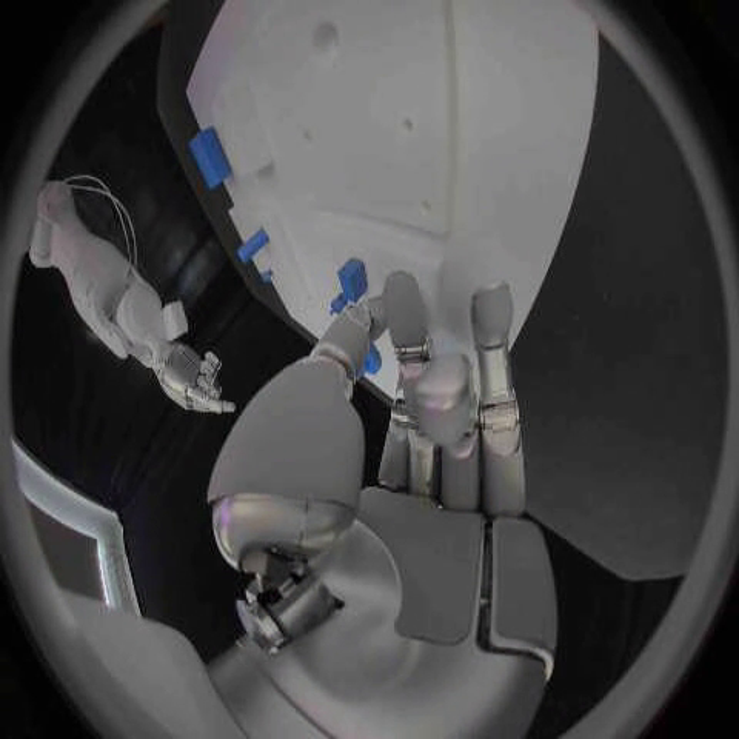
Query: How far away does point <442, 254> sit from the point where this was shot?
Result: It's about 10.4 cm away.
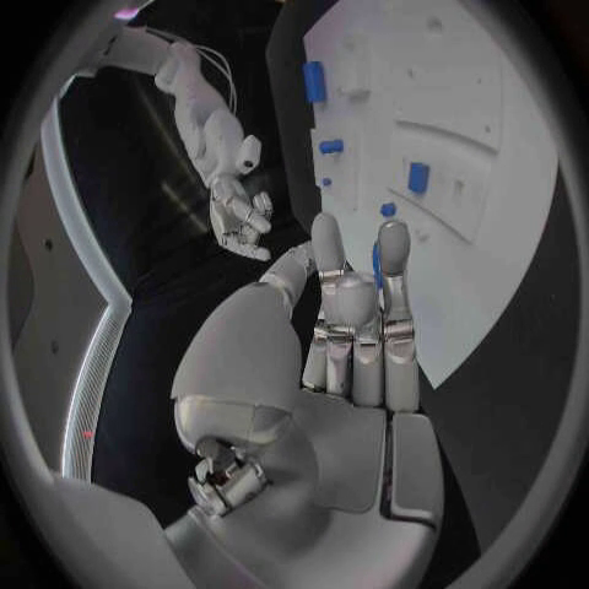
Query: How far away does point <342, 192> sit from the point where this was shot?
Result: It's about 28.2 cm away.
